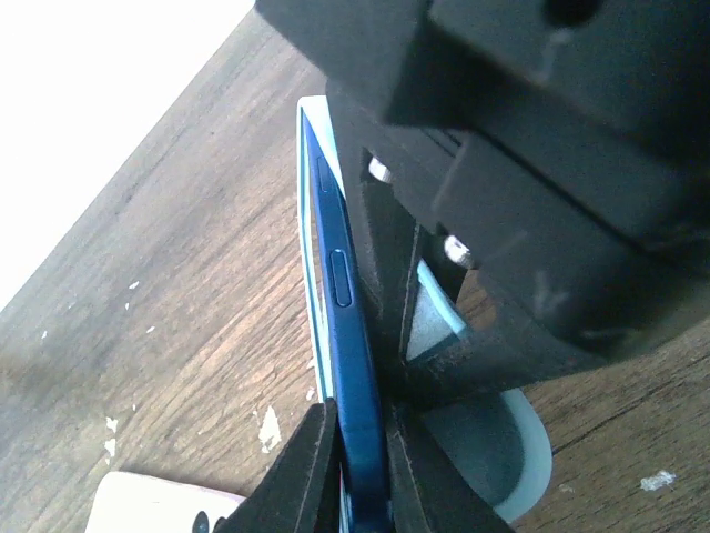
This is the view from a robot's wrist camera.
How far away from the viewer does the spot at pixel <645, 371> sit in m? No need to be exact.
0.14 metres, roughly.

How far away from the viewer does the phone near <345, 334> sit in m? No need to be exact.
0.09 metres, roughly.

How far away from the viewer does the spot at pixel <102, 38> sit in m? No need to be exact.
0.45 metres, roughly.

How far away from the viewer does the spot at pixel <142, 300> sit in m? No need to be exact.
0.37 metres, roughly.

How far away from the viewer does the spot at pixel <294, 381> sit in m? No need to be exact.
0.23 metres, roughly.

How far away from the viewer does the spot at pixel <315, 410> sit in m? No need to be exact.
0.08 metres, roughly.

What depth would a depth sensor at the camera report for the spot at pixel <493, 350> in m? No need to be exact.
Somewhere near 0.06 metres.

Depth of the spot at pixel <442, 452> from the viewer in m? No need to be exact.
Roughly 0.07 metres.

